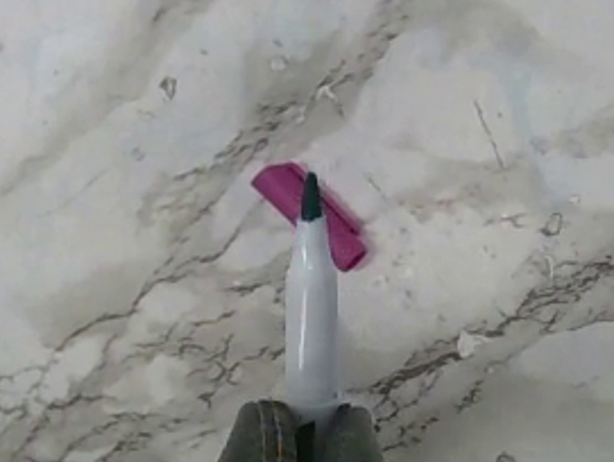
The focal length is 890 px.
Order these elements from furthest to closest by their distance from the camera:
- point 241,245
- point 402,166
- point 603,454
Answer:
1. point 241,245
2. point 402,166
3. point 603,454

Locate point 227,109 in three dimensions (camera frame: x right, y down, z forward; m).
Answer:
(-0.026, -0.040, 0.303)

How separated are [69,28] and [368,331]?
0.155m

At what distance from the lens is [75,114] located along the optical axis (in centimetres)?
32.6

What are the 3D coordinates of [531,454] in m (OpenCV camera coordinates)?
(0.068, 0.067, 0.260)

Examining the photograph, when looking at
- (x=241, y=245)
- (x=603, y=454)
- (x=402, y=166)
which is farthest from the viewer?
(x=241, y=245)

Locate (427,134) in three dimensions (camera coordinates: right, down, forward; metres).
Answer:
(0.037, -0.029, 0.276)

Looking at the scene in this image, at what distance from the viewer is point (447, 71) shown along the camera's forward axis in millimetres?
274

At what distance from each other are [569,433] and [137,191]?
0.546ft

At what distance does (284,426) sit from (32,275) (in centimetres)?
22.7

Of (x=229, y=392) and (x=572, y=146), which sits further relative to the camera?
(x=229, y=392)

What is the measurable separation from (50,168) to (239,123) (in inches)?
3.04

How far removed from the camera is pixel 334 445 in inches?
4.65

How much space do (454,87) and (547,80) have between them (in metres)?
0.028

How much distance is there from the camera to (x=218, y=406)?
0.989ft

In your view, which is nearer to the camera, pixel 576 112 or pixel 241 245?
pixel 576 112

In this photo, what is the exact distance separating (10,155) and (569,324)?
21.1 cm

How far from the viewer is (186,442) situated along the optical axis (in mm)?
306

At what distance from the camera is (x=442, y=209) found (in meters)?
0.273

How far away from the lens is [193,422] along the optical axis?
30.5 cm

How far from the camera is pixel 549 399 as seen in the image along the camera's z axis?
0.848ft

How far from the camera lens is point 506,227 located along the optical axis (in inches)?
10.44

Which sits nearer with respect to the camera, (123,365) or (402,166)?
(402,166)
